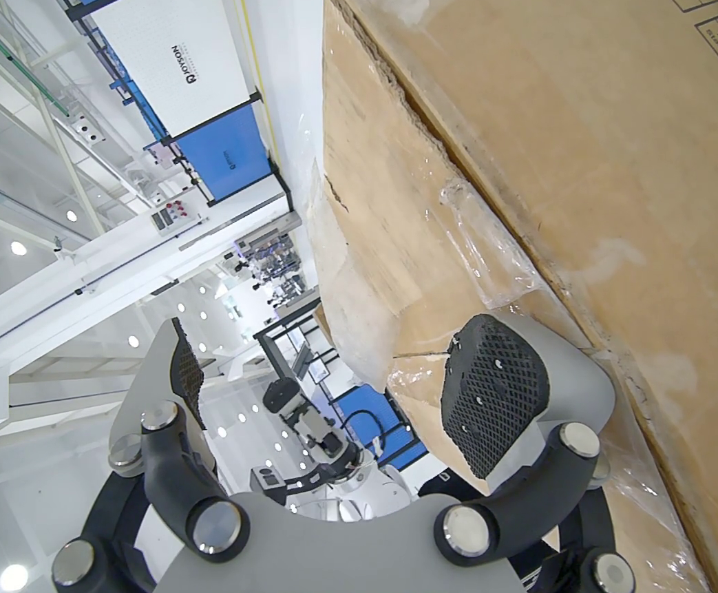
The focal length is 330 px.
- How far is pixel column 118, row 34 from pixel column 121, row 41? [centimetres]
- Roughly 6 centimetres.
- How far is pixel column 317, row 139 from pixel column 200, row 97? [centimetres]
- Roughly 144 centimetres.
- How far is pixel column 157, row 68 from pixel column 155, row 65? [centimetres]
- Roughly 4 centimetres.
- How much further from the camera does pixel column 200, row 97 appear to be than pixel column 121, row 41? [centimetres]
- Roughly 80 centimetres.
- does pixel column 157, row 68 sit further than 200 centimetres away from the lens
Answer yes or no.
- Yes.
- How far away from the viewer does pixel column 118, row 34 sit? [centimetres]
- Roughly 224 centimetres.
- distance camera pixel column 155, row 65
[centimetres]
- Roughly 260 centimetres.
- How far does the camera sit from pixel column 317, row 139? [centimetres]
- Roughly 263 centimetres.
